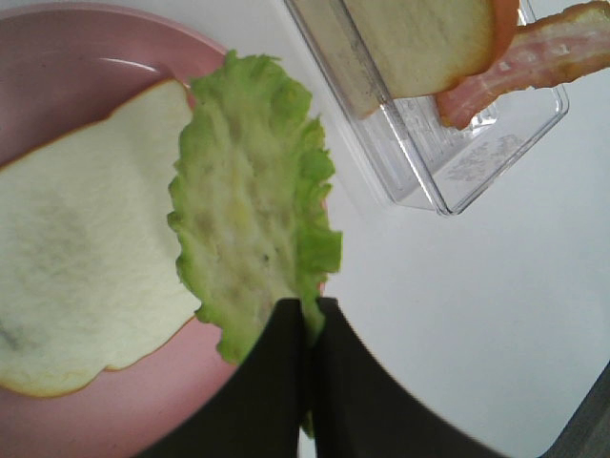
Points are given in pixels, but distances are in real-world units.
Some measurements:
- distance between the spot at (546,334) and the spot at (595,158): 6.3 inches.
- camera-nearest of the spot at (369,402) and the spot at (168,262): The spot at (369,402).
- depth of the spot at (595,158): 16.4 inches.
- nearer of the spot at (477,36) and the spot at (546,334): The spot at (477,36).
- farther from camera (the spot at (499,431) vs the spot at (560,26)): The spot at (499,431).
